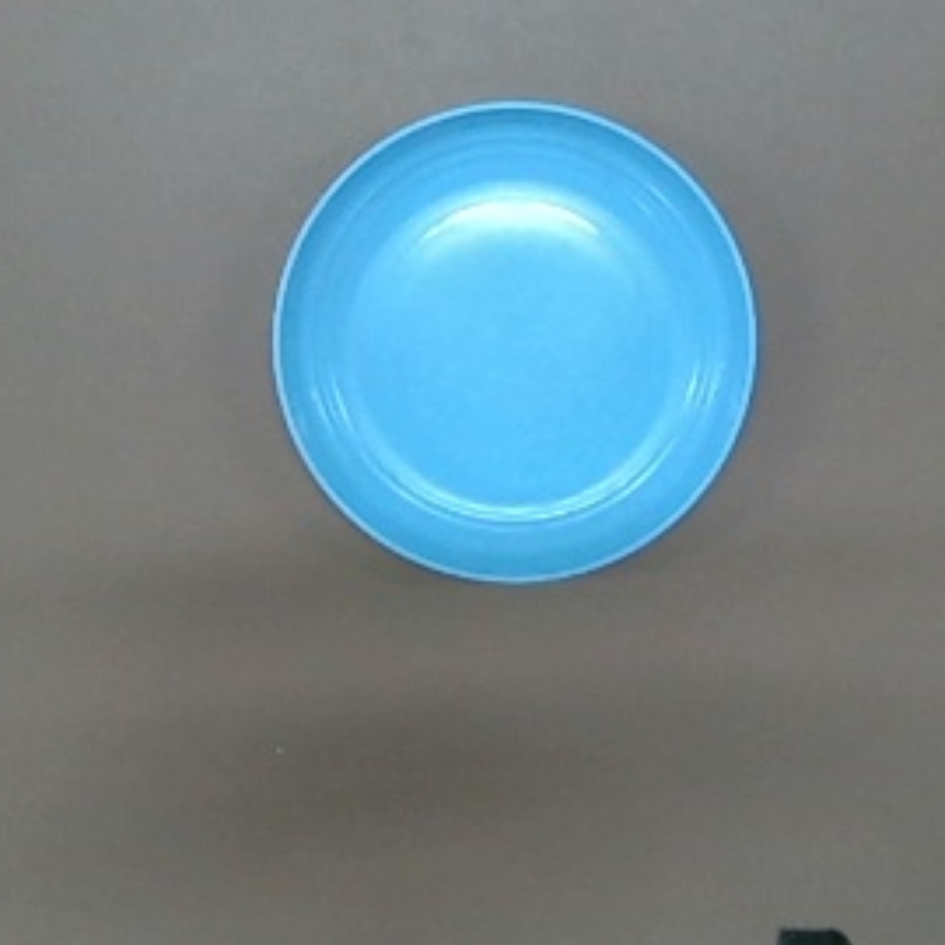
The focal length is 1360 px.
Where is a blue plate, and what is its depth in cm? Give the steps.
Location: (512, 302)
Opposite edges: (274, 341), (754, 341)
Span in the image = 754 - 274 = 480 px
True span ~ 19.6 cm
Depth = focal length * true span / span in the image = 1360 * 19.6 / 480 = 55.5 cm
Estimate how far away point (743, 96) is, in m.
0.563
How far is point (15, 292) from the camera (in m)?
0.576
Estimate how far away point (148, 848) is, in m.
0.613
